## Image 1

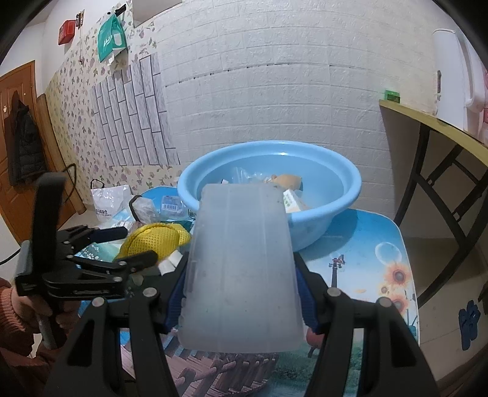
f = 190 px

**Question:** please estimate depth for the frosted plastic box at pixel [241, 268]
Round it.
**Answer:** The depth is 10 cm.

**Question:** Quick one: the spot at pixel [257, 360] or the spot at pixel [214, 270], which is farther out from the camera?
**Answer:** The spot at pixel [257, 360], it's more distant.

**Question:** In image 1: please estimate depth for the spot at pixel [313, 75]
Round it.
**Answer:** The camera is 50 cm from the spot at pixel [313, 75].

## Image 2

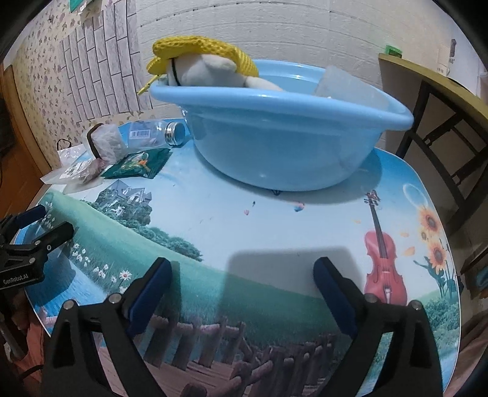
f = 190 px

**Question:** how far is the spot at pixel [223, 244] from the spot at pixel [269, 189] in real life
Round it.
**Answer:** Straight line: 6 cm.

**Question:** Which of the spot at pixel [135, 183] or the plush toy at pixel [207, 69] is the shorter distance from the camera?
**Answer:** The plush toy at pixel [207, 69], it seems.

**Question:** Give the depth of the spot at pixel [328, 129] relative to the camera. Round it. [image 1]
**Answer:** About 60 cm.

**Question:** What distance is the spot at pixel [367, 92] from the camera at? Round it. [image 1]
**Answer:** Somewhere near 47 cm.

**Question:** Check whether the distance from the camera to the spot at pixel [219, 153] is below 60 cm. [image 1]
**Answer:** yes

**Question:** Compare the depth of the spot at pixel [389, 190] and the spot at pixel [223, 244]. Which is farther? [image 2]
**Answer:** The spot at pixel [389, 190] is further.

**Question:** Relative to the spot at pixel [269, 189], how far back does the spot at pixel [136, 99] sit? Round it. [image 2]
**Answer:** About 49 cm further away.

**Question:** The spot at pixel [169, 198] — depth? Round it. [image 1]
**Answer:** 33 cm, roughly.

